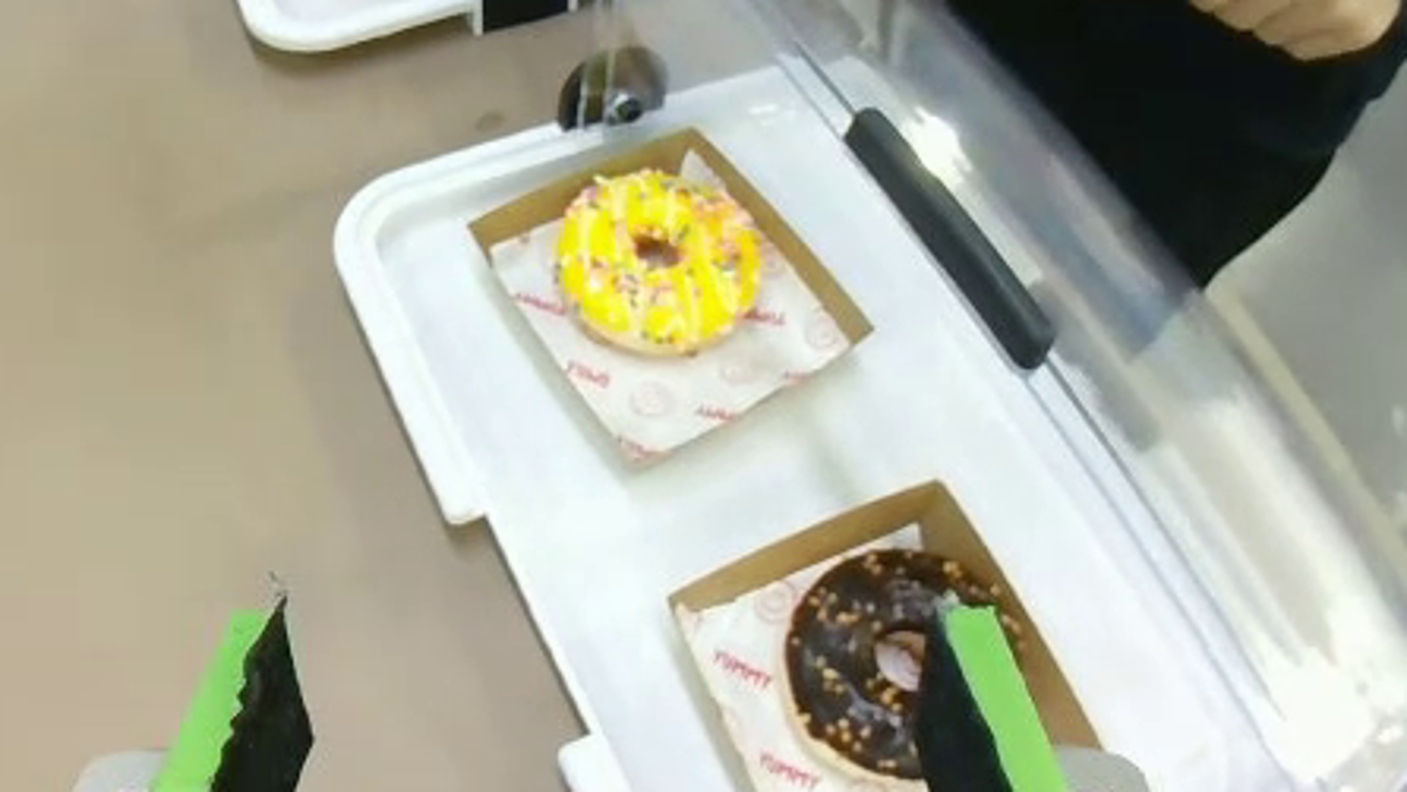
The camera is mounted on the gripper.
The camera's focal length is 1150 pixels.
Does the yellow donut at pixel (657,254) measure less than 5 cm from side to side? Nope
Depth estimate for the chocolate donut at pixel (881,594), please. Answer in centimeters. 42.1 cm
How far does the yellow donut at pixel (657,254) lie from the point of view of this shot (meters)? 0.510 m
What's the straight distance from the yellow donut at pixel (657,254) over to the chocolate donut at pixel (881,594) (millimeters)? 181 mm
